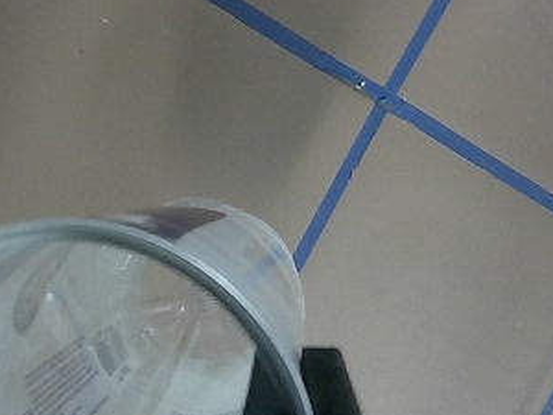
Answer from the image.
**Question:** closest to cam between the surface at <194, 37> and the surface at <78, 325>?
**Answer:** The surface at <78, 325>

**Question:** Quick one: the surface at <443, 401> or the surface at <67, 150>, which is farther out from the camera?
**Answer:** The surface at <443, 401>

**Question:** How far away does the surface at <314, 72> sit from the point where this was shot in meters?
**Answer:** About 0.454 metres

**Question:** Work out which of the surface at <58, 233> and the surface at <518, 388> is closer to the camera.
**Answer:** The surface at <58, 233>

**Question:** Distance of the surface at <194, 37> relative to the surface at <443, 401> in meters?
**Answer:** About 0.294 metres

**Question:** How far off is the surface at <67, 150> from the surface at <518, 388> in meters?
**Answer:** About 0.355 metres

